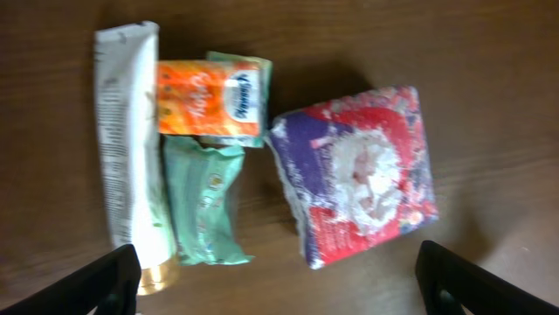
Operator: To get to the white Pantene tube, what vertical direction in the photo does the green wipes pack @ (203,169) need to move in?
Robot: down
Operator: Which way — right or left — should the gripper move to line up with the green wipes pack?
Robot: left
Operator: Going sideways, which direction moves the gripper away from the white Pantene tube: right or left?
Robot: right
Operator: Does the gripper overshoot the white Pantene tube with its fingertips when it advances 43 millimetres in its pointing direction? Yes or no?
Robot: no
